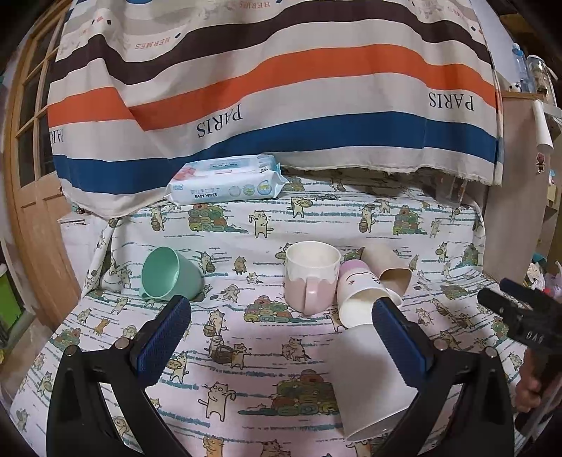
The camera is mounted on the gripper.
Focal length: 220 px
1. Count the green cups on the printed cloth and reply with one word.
One
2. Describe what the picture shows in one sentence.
Several cups, some upright and some tipped over, sit on a cloth printed with cartoon cats, with a striped cloth hanging behind them and dark gripper fingers in the foreground.
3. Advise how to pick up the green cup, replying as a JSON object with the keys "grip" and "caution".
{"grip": "close the fingers gently around the outside of the cup's body", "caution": "it is lying tipped over, so keep it from rolling while gripping"}
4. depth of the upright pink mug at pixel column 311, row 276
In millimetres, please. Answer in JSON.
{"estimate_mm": 287}
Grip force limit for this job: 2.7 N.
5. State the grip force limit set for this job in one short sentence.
The grip force limit is 2.7 N.
